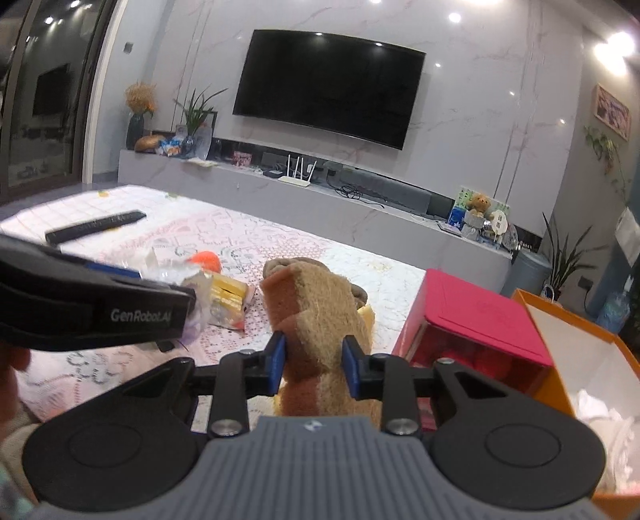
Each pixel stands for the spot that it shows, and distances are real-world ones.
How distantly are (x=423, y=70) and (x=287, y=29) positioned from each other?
919 millimetres

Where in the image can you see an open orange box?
(576, 360)

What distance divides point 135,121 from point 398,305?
2.569m

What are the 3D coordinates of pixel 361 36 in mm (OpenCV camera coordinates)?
(285, -1514, 1492)

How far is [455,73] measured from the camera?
1.432 m

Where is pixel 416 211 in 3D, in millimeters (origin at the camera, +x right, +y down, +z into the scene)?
(639, -378, 1846)

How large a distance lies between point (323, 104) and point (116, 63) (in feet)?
6.130

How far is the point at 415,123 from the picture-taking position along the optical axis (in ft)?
5.346

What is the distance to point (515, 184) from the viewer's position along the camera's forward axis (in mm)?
1578

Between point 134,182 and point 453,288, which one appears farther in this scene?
point 134,182

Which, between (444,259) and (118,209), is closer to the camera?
(118,209)

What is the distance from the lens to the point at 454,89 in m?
1.476

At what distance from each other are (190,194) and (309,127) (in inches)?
37.48

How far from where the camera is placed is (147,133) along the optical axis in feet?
7.036

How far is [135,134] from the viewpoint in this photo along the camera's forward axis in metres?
1.992

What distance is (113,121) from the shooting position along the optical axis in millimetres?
1928

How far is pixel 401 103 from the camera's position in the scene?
1531 mm

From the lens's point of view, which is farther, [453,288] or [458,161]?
[458,161]

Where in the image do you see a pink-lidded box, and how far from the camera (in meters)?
(480,320), 0.203 meters
